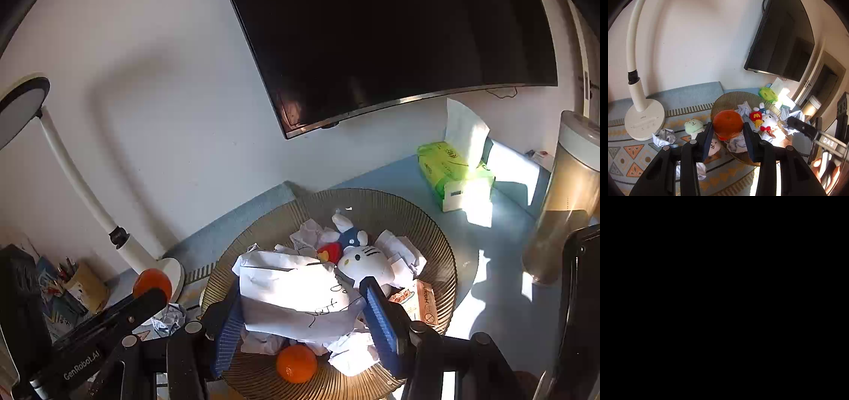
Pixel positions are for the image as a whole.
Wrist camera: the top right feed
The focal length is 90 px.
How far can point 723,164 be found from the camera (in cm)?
19.3

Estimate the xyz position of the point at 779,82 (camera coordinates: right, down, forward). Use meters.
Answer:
(0.302, -0.102, 0.463)

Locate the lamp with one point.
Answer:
(643, 120)

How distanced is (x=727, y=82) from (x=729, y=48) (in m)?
0.166

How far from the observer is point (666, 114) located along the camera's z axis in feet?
0.824

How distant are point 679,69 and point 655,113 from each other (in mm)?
170

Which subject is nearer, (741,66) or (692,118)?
(692,118)

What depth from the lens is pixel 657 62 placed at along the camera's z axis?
0.708 ft

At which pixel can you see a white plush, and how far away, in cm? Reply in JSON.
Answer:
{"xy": [769, 120], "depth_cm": 25.6}

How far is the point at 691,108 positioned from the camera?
0.305 m

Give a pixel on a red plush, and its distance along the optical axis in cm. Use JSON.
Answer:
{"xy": [756, 116], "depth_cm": 26.9}

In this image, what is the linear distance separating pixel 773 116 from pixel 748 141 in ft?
0.734

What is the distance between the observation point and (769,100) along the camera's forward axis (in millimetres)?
442

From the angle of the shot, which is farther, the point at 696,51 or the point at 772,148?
the point at 696,51

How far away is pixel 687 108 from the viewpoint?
30.1cm

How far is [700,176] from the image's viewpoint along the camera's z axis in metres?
0.135

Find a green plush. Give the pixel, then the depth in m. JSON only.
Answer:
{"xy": [693, 124], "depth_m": 0.228}

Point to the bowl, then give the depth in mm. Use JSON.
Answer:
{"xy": [727, 99], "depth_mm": 302}

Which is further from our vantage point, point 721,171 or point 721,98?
point 721,98

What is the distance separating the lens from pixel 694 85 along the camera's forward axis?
354mm

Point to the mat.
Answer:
[630,150]

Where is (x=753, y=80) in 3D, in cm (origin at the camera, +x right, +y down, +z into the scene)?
(16.0, -12.2, 53.8)

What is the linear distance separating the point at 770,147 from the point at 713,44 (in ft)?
1.090
